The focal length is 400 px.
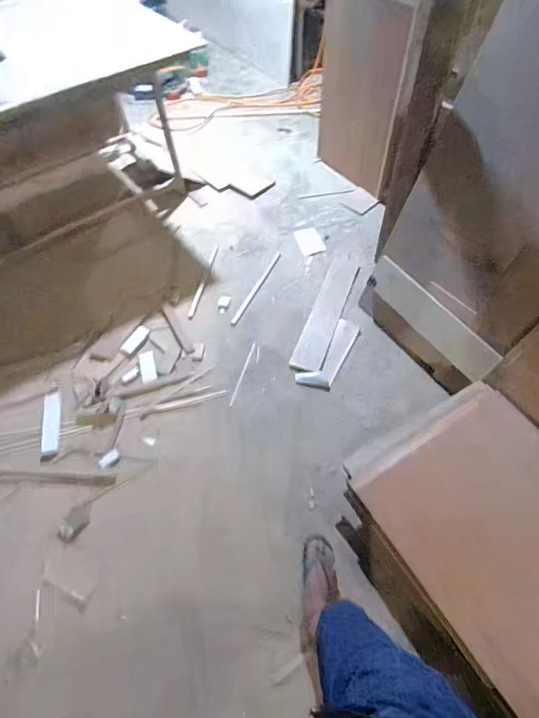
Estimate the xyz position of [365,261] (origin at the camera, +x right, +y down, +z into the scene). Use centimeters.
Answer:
(50.0, -50.7, 209.5)

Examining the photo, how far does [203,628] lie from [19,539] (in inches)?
28.23

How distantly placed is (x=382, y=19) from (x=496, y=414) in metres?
1.718

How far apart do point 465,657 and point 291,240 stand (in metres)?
1.876

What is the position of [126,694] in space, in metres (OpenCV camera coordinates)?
(-0.449, 1.055, 1.261)

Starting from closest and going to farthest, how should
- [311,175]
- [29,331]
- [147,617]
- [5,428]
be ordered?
[147,617] → [5,428] → [29,331] → [311,175]

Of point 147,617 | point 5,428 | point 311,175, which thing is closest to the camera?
point 147,617

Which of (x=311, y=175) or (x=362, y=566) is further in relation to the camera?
(x=311, y=175)

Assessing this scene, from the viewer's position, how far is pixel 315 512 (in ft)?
4.716

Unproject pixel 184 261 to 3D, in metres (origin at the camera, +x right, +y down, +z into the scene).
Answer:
(-0.512, -0.586, 2.423)

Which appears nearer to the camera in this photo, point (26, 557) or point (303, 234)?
point (26, 557)

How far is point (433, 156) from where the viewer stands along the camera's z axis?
1.478m

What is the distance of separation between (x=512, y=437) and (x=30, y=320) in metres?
2.192

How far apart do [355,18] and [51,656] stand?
2.751 metres

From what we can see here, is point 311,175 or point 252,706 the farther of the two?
point 311,175

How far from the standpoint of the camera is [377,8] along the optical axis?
1.710 m

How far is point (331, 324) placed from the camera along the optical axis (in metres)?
1.904

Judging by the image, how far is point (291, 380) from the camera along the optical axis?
1.777m

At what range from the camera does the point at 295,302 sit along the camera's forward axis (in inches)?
79.20

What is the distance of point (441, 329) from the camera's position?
166.7 centimetres

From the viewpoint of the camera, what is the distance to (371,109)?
2054mm

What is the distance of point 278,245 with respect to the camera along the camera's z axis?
2179mm

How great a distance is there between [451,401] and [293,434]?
2.125 feet
